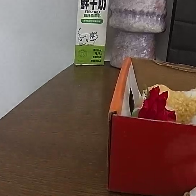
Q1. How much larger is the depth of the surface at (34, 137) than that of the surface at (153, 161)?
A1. about 109 millimeters

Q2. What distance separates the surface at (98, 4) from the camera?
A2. about 602 millimeters

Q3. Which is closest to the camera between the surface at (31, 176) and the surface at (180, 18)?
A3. the surface at (31, 176)

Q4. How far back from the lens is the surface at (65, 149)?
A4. about 283 millimeters

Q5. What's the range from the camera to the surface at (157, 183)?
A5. about 203 millimeters

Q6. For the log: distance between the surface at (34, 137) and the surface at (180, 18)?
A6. about 415 millimeters

